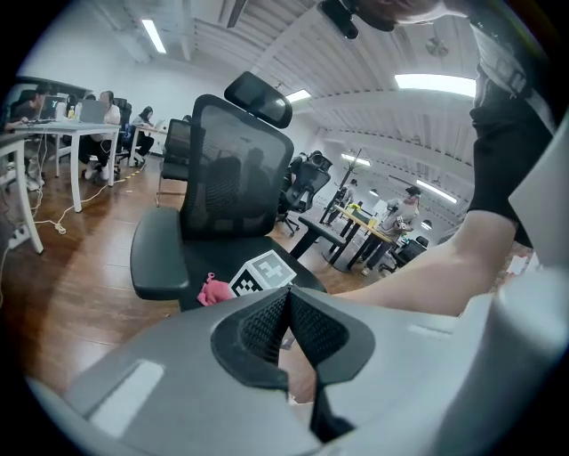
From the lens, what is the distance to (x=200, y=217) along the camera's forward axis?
1.437ft

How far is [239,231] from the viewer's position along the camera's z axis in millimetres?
575

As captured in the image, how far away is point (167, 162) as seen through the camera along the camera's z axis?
1.000m

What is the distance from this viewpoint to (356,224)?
149.6cm

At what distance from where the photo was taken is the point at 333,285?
1.388 m

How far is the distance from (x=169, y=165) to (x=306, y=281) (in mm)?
1495

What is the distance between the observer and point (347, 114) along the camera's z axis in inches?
103.22

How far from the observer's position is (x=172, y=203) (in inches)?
48.72

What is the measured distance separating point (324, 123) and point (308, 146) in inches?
37.22

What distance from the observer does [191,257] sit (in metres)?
0.374

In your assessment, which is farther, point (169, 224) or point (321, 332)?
point (169, 224)

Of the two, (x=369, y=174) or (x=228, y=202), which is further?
(x=369, y=174)

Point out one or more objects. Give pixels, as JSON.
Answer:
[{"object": "mesh backrest", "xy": [236, 169]}]

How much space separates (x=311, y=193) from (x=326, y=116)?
10.345 ft

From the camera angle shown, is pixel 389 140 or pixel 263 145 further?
pixel 389 140

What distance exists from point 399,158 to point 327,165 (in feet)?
11.493

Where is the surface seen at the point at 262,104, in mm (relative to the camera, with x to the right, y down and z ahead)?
(-97, -494, 441)

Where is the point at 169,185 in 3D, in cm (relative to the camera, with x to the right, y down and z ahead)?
(-158.7, -53.8, 145.9)
